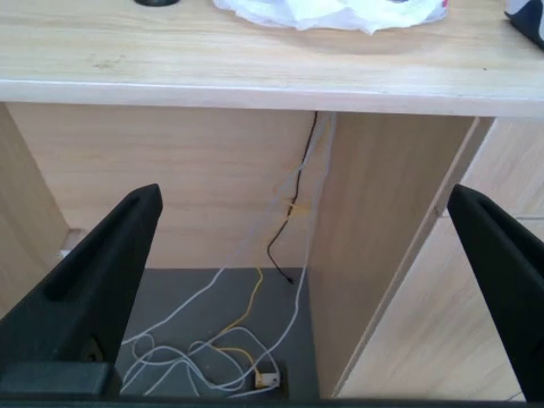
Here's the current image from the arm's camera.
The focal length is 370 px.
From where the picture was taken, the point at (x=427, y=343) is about 25.1 inches away.
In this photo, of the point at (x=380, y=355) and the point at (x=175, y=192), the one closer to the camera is the point at (x=380, y=355).
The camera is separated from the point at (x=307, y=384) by 40.5 inches.
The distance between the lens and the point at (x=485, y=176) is 15.7 inches.
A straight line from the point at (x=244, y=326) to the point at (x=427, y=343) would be 24.0 inches long.
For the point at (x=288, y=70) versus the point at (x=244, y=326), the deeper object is the point at (x=244, y=326).
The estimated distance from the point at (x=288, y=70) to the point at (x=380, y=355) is 21.6 inches.
